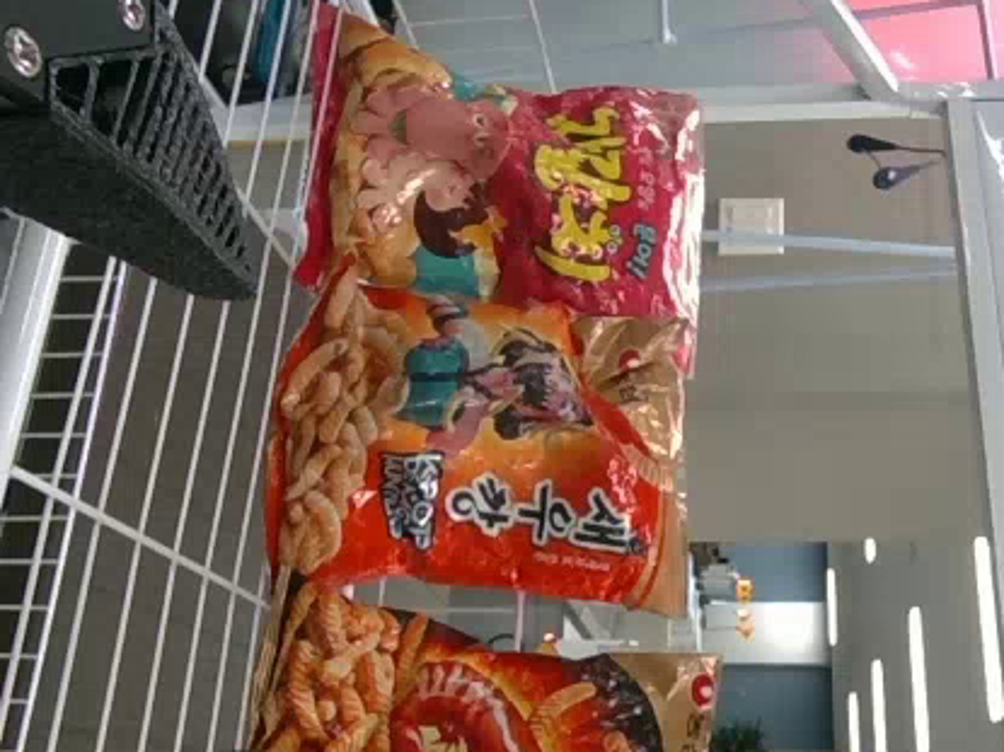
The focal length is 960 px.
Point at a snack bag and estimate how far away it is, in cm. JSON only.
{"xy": [451, 448], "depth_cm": 44.6}
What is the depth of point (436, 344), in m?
0.455
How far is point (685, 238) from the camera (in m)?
0.518
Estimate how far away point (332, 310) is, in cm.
44.9
